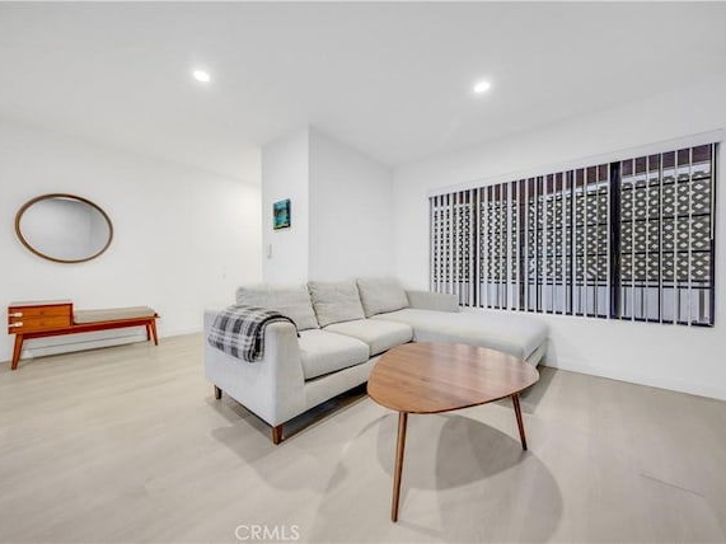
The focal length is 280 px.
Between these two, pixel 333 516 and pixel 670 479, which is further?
pixel 670 479

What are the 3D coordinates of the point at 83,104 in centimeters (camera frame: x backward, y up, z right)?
(-243, 153, -257)

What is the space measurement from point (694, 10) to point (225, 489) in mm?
3553

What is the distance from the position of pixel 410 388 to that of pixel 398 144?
2930mm

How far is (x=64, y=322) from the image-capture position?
2.66 metres

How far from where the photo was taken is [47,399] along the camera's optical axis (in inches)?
76.8

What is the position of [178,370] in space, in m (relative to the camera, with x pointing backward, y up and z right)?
(-2.60, -0.94, -1.78)

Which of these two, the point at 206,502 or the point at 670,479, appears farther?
the point at 670,479

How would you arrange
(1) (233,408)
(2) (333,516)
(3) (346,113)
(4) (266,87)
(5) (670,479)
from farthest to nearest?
(3) (346,113), (4) (266,87), (1) (233,408), (5) (670,479), (2) (333,516)

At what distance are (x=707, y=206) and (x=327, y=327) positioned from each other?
3107 mm

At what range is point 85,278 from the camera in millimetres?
3153

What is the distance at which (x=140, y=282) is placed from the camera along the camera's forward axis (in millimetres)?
3577

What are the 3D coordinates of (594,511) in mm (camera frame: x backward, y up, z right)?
(-1184, -961, 920)

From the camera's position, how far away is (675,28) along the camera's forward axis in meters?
1.84

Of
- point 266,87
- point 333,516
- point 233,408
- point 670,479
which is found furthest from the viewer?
point 266,87

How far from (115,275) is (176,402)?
7.95 ft

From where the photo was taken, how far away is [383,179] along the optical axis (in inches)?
157

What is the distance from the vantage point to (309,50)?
74.6 inches

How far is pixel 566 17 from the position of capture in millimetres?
1719

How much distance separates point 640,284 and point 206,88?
13.2 ft

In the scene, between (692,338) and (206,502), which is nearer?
(206,502)

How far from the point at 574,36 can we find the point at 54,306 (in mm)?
4829

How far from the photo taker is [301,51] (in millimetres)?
1902
